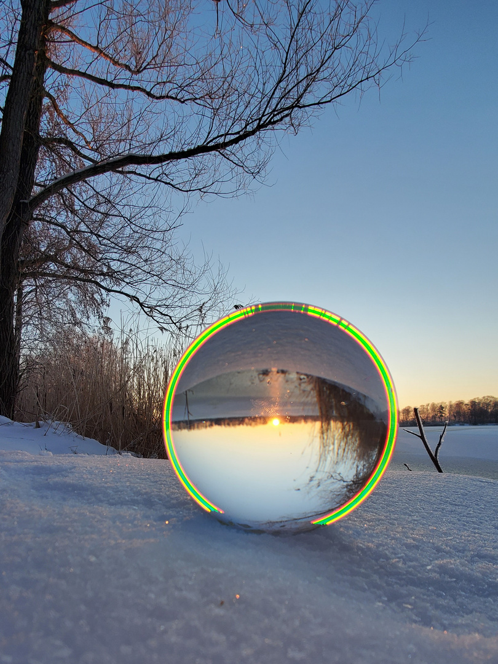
Prompt: How far should the jaws open to grab the glass sphere seen at (x=280, y=417) (centimetres)? Digits only.
Response: 8.0

Prompt: Let me know the depth of the glass sphere seen at (x=280, y=417). Give it in centimetres. Digits only.
Response: 16.6

